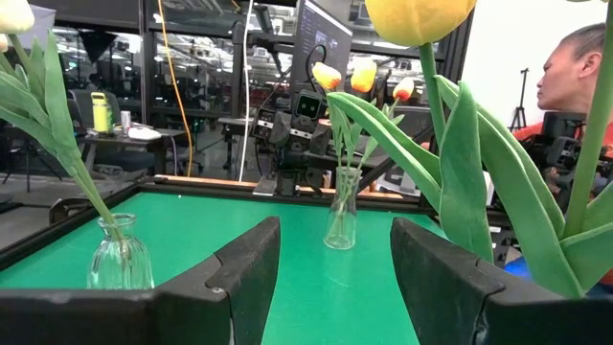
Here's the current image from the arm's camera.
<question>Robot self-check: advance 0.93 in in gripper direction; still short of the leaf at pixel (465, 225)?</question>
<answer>no</answer>
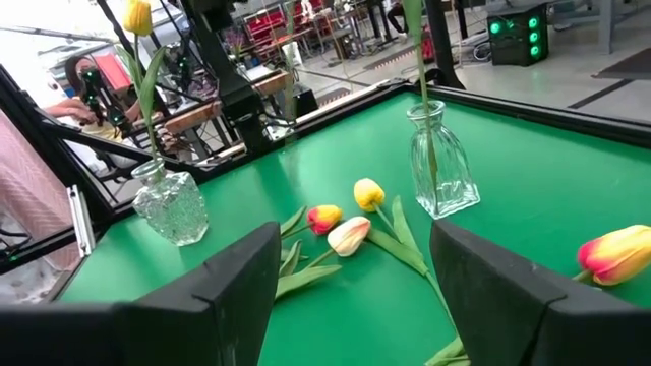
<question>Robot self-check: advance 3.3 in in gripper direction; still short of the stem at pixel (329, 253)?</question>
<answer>yes</answer>
